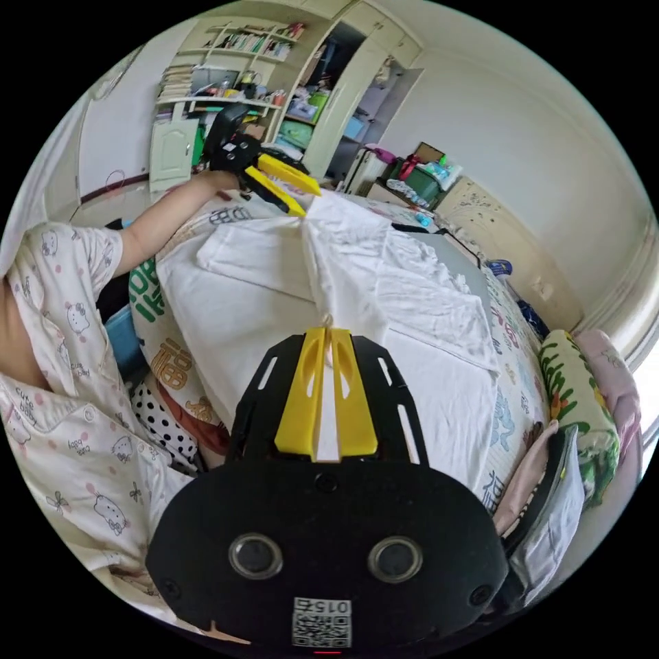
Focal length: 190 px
Q1. Distance of the spot at pixel column 478, row 273 from the lens (m)?
A1. 1.120m

Q2. Distance of the spot at pixel column 478, row 275 from the lens (m)?
A2. 1.071m

Q3. Distance of the spot at pixel column 338, row 228 from the lens (m)?
A3. 0.462m

